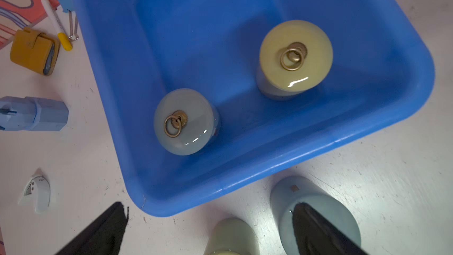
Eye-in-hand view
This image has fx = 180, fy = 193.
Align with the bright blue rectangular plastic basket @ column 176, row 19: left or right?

Left.

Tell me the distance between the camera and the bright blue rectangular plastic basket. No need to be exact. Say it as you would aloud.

Thirty-four centimetres.

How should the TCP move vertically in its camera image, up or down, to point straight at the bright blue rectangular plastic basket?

Up.

